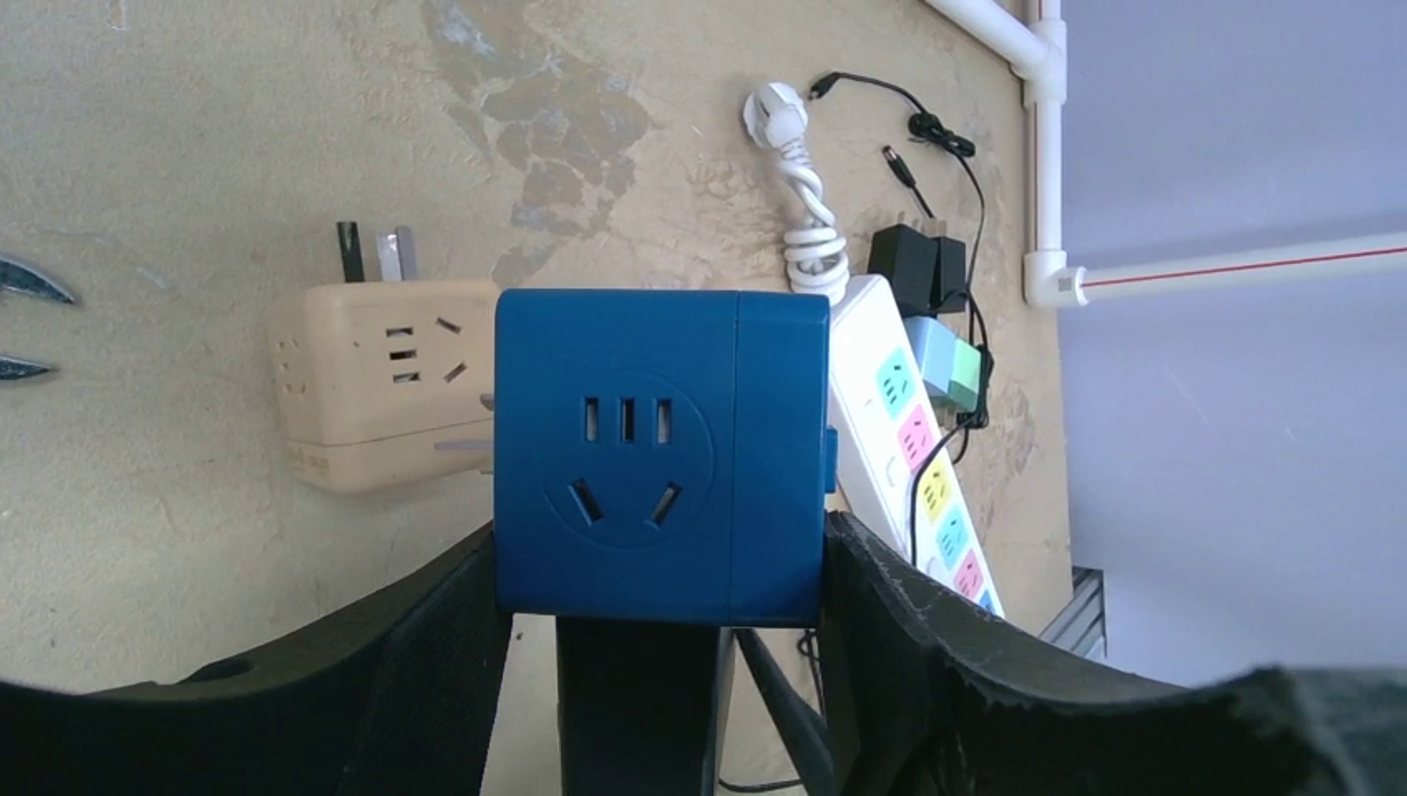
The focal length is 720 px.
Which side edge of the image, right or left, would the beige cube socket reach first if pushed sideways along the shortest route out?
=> left
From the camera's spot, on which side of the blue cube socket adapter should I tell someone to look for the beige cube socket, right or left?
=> left
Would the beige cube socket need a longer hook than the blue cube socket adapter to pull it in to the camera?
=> yes
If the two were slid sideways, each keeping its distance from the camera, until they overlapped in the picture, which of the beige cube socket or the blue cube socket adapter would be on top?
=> the blue cube socket adapter
